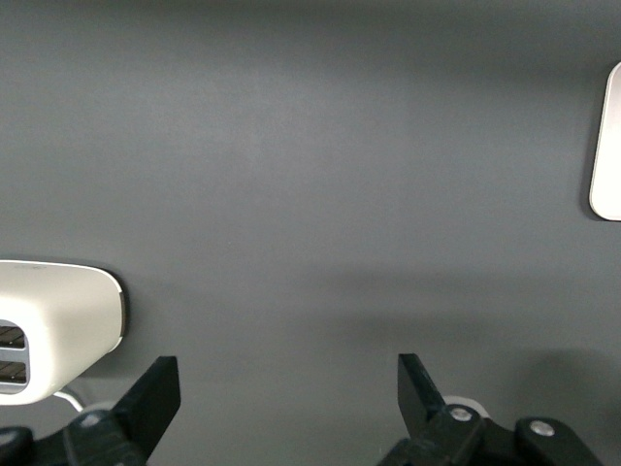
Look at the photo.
Question: Estimate the camera's range to the surface at x=579, y=132.
Answer: 52.1 centimetres

Question: need distance the surface at x=196, y=203 to the surface at x=323, y=282
Answer: 22.0 centimetres

Question: Give an estimate of the distance between the surface at x=345, y=272 and the surface at x=579, y=132.
Answer: 38.2 centimetres

